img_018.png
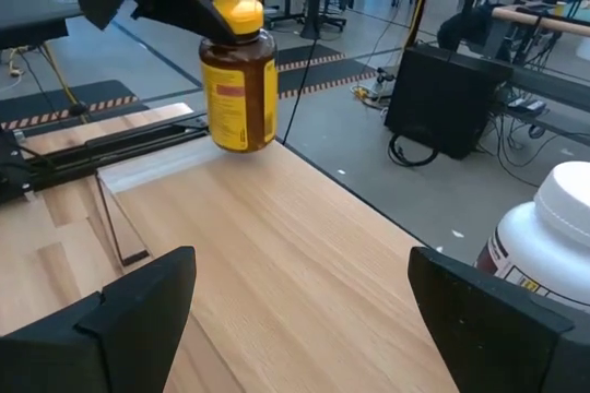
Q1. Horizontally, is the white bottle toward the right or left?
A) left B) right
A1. B)

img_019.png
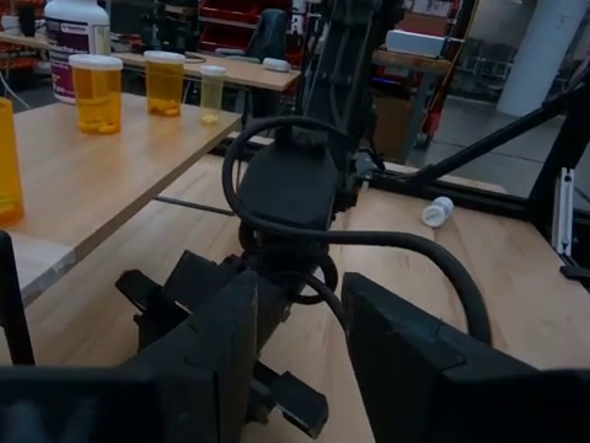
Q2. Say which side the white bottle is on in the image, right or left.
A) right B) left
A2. B)

